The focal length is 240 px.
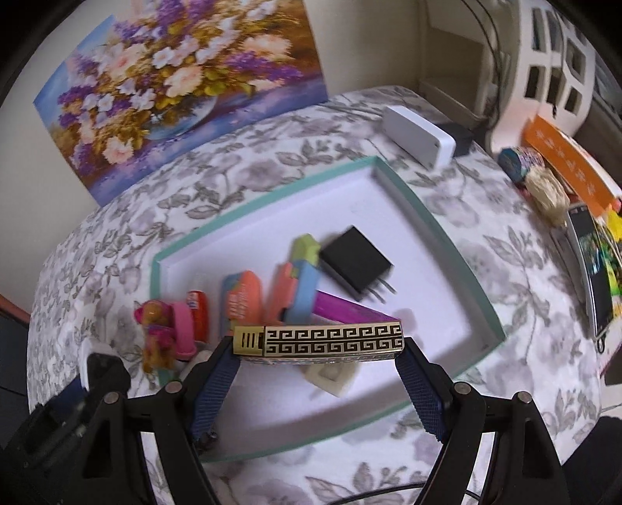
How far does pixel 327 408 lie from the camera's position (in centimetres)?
17.2

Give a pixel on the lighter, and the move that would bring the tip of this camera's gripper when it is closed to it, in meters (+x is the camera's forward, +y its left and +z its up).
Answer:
[331, 341], offset (-0.021, -0.006, 0.005)

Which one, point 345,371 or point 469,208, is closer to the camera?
point 345,371

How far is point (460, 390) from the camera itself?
68 millimetres

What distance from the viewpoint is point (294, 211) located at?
0.260 meters

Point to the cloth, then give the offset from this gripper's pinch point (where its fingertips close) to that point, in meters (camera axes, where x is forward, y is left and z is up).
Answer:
(505, 272), offset (0.061, -0.197, 0.038)

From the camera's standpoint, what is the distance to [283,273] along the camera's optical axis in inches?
8.12

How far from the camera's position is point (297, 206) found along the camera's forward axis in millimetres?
263

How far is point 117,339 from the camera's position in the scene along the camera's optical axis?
23.6cm

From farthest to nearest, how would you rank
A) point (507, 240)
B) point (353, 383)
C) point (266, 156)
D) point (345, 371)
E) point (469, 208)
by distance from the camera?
point (266, 156) > point (469, 208) > point (507, 240) > point (353, 383) > point (345, 371)

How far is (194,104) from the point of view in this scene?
1.042ft

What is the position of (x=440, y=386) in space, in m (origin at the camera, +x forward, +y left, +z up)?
(0.073, -0.047, -0.042)

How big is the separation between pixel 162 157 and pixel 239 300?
1.329ft

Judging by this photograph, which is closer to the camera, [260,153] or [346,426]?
[346,426]

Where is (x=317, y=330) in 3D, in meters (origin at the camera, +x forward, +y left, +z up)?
(0.111, -0.001, -0.027)

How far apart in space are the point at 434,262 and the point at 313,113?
33.7cm

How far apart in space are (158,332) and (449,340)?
24.1 cm

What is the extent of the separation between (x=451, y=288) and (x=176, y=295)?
0.290 metres

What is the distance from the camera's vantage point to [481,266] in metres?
0.199
